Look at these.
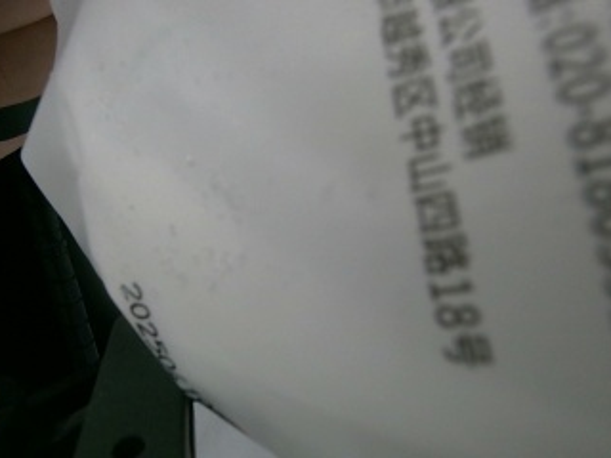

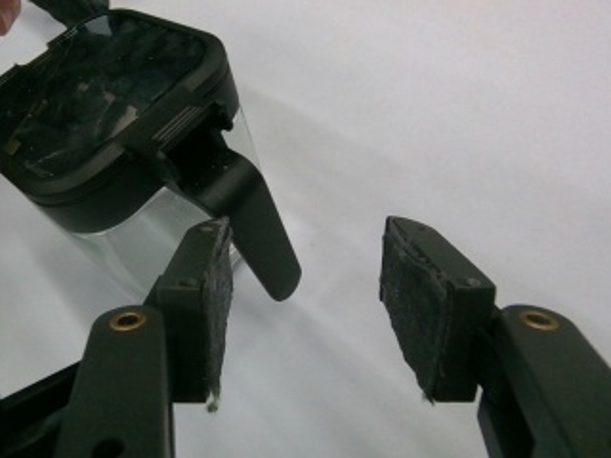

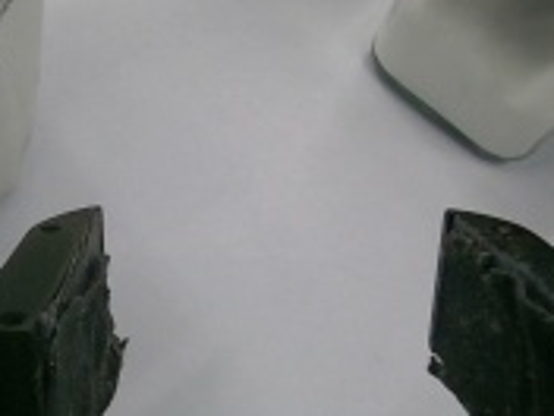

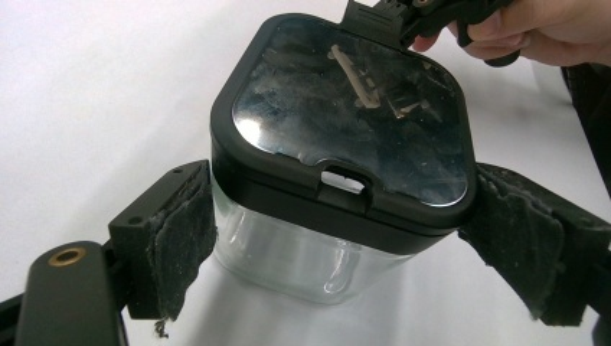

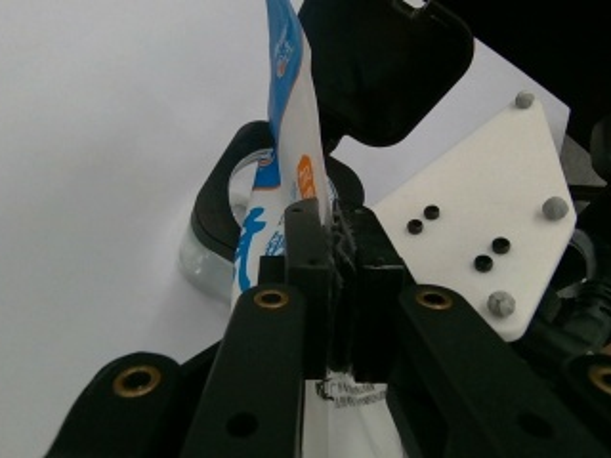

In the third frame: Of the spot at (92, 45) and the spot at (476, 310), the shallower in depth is the spot at (476, 310).
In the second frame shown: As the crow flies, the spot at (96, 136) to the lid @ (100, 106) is 0.013 metres.
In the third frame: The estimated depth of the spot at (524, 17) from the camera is 0.219 metres.
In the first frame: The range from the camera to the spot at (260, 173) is 0.063 metres.
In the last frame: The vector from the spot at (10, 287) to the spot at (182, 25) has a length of 0.229 metres.
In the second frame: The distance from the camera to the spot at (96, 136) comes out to 0.108 metres.
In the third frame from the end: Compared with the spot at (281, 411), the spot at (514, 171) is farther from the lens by 0.087 metres.
